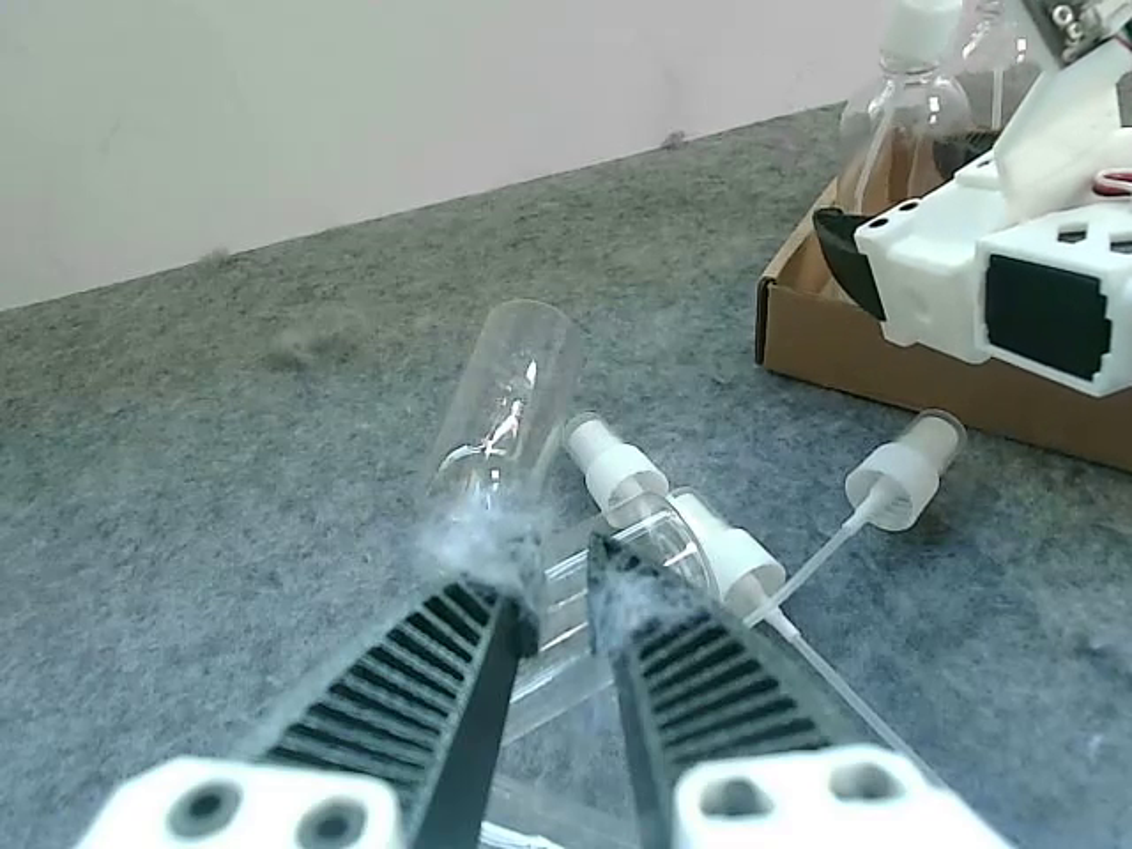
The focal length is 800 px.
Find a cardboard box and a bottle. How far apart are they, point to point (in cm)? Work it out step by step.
Cardboard box: at (816, 336), depth ≈ 29.0 cm
Bottle: at (910, 110), depth ≈ 27.6 cm
Gap in the image plane ≈ 8.1 cm
Depth gap = 29.0 − 27.6 = 1.4 cm
Total distance = √(gap in the image plane² + depth gap²) = √(8.1² + 1.4²) = 8.2 cm
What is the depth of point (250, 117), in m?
0.406
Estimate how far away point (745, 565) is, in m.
0.226
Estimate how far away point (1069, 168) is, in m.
0.205
